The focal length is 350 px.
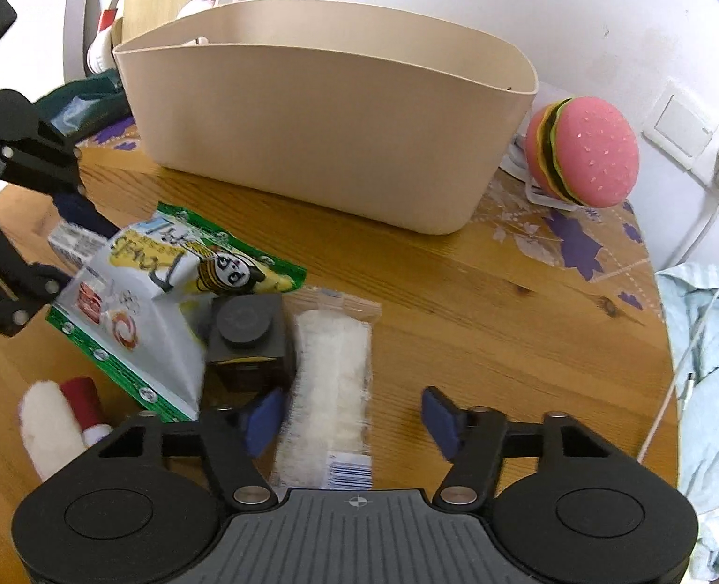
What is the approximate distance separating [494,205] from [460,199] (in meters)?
0.092

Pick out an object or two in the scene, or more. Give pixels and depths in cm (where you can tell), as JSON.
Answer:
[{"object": "long white packet", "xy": [332, 382]}, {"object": "dark square block", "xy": [247, 330], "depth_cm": 14.0}]

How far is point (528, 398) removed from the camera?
0.190 meters

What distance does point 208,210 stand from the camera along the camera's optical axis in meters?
0.247

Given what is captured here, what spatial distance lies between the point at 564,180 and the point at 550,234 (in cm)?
5.6

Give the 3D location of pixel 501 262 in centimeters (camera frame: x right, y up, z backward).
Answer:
(10.3, 2.3, -24.9)

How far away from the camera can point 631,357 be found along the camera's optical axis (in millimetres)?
217

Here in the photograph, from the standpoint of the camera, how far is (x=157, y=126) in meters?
0.221

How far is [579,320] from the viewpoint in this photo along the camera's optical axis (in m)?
0.229

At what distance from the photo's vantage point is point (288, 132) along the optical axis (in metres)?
0.197

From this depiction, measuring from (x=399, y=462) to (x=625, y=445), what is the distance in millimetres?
161

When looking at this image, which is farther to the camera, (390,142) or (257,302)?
(390,142)

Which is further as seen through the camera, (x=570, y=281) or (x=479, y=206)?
(x=479, y=206)

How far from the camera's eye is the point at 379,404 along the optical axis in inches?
7.05

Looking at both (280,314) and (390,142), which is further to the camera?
(390,142)

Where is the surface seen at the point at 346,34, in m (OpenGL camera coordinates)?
(-0.012, 0.261, -0.297)

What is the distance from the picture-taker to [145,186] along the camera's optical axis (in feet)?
0.858

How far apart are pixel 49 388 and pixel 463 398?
0.707 ft
